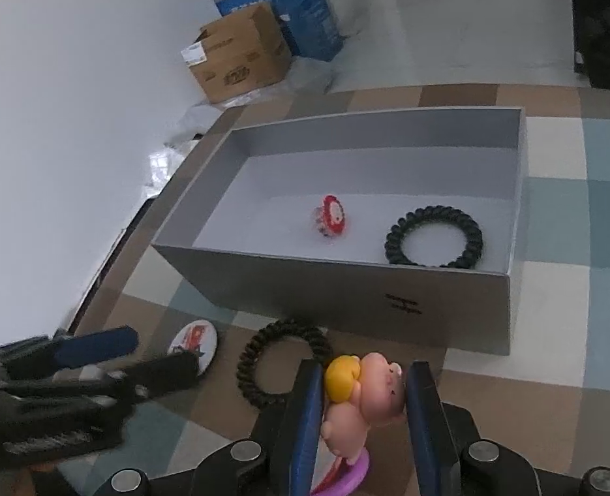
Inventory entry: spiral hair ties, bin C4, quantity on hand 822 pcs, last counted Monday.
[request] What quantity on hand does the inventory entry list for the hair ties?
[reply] 822 pcs
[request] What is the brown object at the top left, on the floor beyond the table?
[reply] It is a cardboard box.
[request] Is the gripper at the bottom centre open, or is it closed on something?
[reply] It is closed on a small toy figure.
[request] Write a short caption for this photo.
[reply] Robot gripper working beside an open box
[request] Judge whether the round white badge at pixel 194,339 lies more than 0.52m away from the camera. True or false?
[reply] false
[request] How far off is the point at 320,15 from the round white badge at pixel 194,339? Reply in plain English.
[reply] The distance separating the round white badge at pixel 194,339 and the point at 320,15 is roughly 1.353m.
